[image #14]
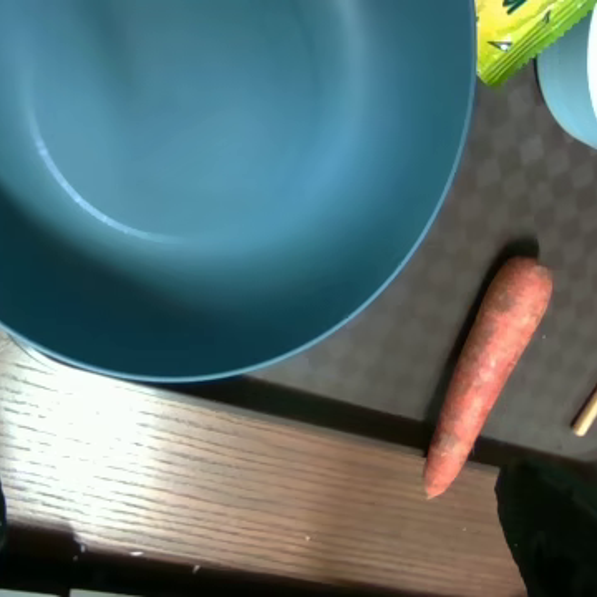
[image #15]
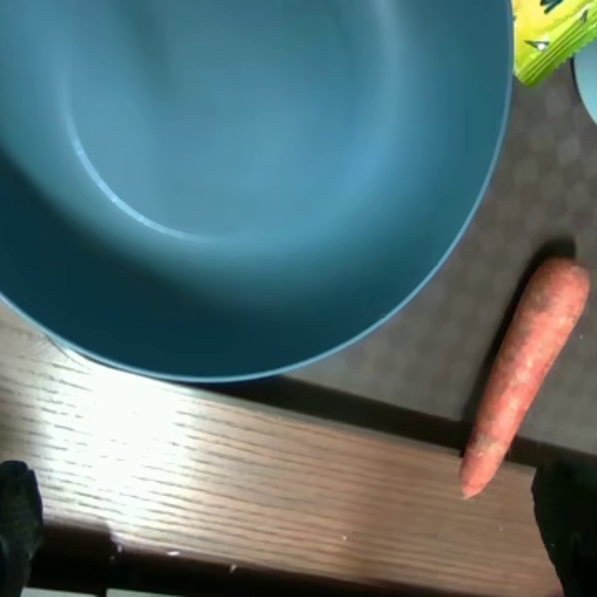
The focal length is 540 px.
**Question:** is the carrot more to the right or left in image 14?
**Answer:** Right.

